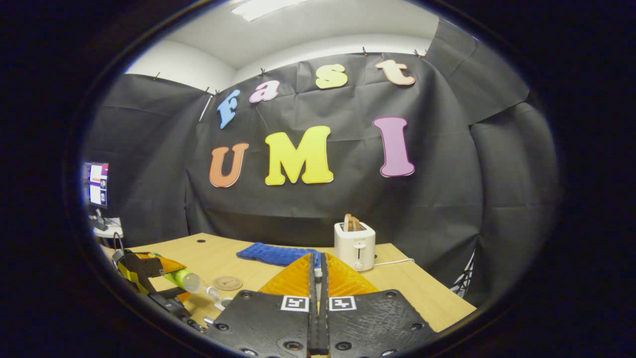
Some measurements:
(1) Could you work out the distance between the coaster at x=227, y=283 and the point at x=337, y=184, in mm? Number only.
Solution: 617
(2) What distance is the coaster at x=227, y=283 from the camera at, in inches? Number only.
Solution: 13.5
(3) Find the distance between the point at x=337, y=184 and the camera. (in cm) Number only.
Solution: 70.3
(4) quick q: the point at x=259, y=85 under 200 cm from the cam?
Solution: yes
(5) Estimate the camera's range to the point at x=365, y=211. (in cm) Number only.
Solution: 66.8
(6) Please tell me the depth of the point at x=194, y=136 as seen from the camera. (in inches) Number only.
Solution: 40.3
